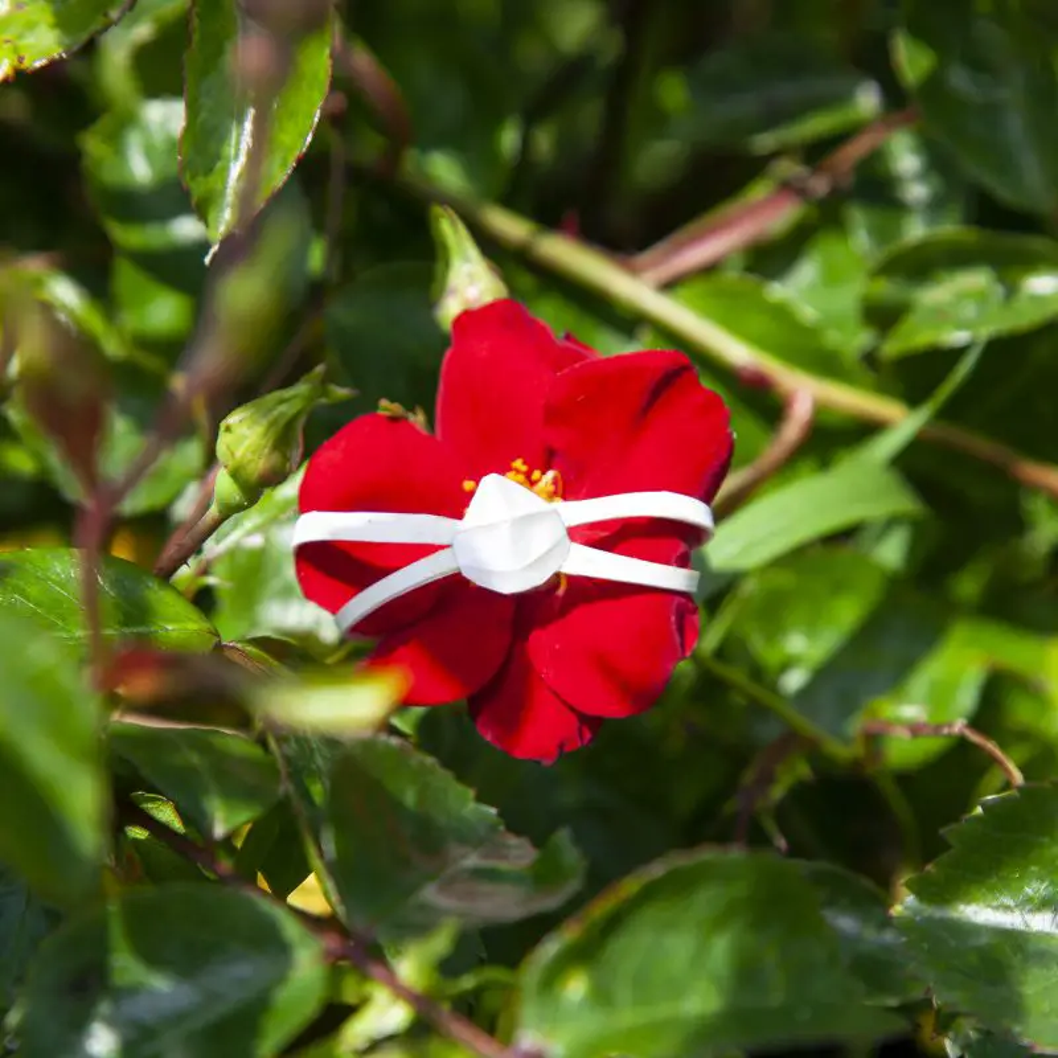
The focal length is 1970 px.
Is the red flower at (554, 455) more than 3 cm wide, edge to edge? yep
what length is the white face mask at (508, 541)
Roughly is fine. I'd put the white face mask at (508, 541) at 5 cm.
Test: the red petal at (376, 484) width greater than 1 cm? yep
